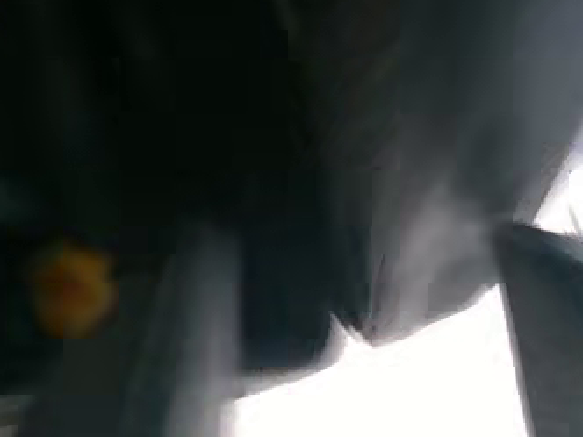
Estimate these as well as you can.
> Relative to the camera, is the spot at (504, 258) farther off than the spot at (148, 306)?
Yes.
> Relative to the camera, is the spot at (534, 339) farther off than the spot at (162, 388)?
Yes.
> Quick check: how far is the spot at (162, 388) from the spot at (534, 339), in inches?
1.8 in.
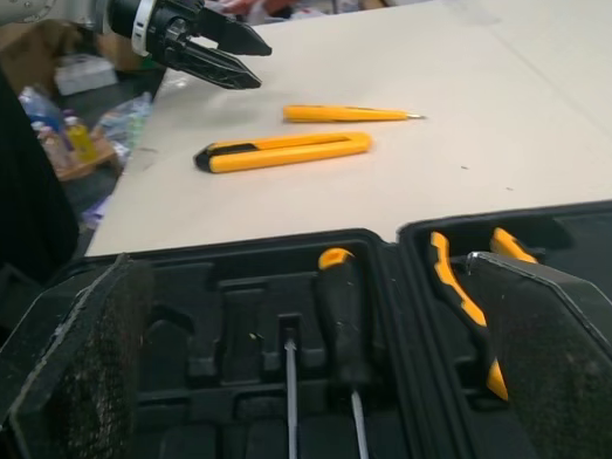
> Relative to the camera, is the spot at (345, 431) farther off than the spot at (185, 276)?
No.
> Relative to the camera, is the spot at (561, 94) farther off than the spot at (467, 233)?
Yes.
> Quick check: how far is the spot at (185, 276) from the spot at (561, 94), in inches?
14.3 in.
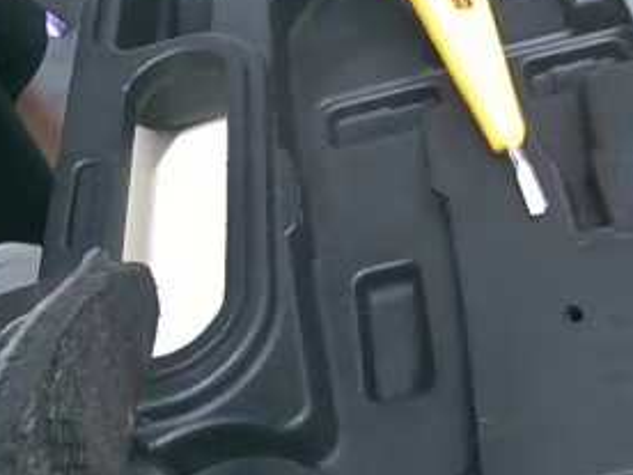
> Relative to the camera, is the spot at (439, 439) farther off than the spot at (329, 19)?
No.
> Relative to the camera, is the spot at (363, 102) farther off than the spot at (267, 469)?
Yes.
> Quick check: how far is the spot at (200, 47) from the spot at (267, 469), in inches?
4.0 in.
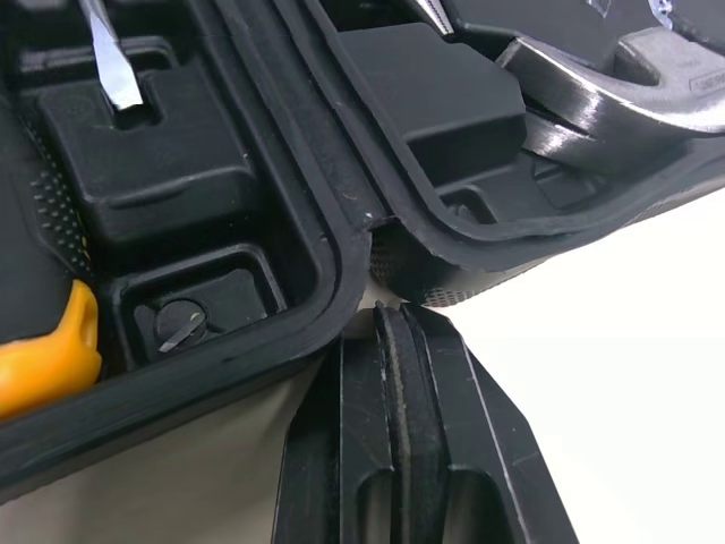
> Quick check: how far is the spot at (158, 314) from the spot at (426, 66), in inches?
3.1 in.
